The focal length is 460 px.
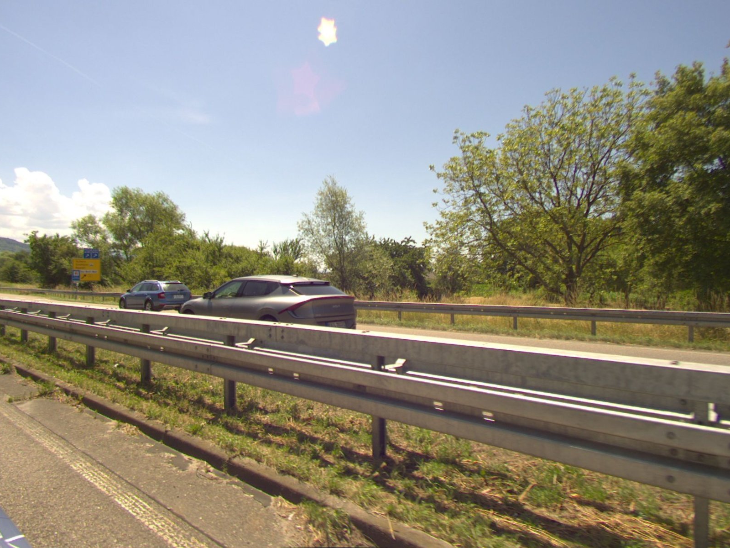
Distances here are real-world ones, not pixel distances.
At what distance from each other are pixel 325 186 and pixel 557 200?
37.9ft

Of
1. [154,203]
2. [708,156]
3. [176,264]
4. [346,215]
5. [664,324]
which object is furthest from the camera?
[154,203]

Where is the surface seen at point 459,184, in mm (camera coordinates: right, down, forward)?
(4867, -4506, 23929)

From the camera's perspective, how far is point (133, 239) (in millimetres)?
50270

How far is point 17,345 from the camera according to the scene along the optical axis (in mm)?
9331

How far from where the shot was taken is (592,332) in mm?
12008

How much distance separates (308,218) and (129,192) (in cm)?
3360

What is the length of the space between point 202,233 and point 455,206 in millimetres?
17541

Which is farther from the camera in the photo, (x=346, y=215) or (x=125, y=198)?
(x=125, y=198)

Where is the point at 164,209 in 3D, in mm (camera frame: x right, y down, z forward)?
(-22963, -7153, 50760)

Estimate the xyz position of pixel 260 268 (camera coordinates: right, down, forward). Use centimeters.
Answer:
(-641, -33, 2751)

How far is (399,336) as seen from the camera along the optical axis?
22.2ft

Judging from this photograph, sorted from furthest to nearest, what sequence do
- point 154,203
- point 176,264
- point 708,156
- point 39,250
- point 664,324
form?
point 39,250, point 154,203, point 176,264, point 708,156, point 664,324

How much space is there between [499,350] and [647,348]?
11.5 ft

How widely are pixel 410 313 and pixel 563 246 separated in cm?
1831

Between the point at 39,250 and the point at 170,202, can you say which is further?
the point at 39,250

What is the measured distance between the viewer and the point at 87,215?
167ft

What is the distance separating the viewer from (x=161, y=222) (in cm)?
4949

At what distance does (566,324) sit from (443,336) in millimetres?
8454

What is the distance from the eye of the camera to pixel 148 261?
36627 mm

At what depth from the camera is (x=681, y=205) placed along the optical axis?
1363 cm

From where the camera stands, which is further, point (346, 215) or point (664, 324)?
point (346, 215)

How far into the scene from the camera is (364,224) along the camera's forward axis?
2533 centimetres
